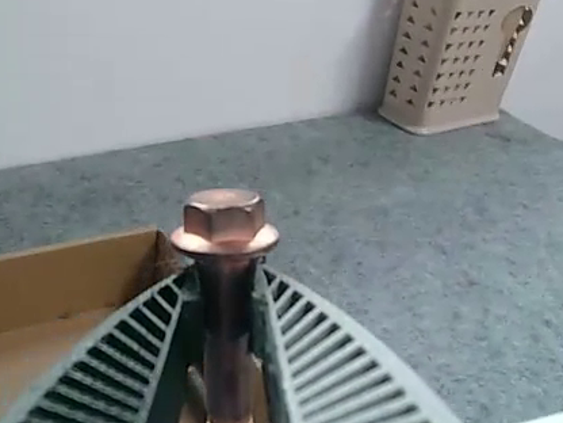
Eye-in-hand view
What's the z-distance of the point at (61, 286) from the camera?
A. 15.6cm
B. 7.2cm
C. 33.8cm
C. 33.8cm
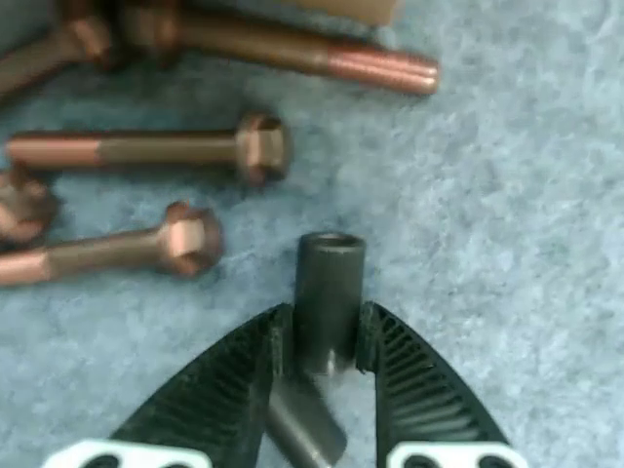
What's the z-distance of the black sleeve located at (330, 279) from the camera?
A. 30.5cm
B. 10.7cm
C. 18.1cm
B. 10.7cm
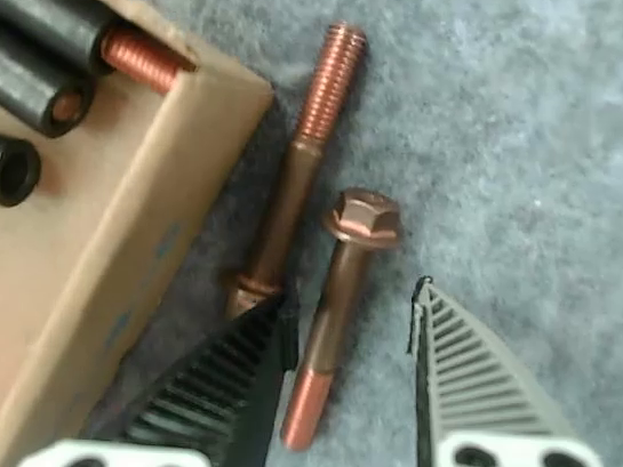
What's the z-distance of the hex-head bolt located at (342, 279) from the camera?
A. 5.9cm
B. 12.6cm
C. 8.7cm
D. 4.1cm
B. 12.6cm
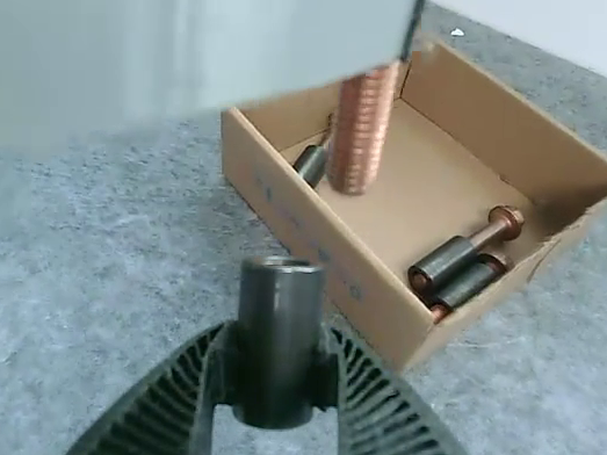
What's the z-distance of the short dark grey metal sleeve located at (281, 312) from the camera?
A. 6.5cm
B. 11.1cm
B. 11.1cm
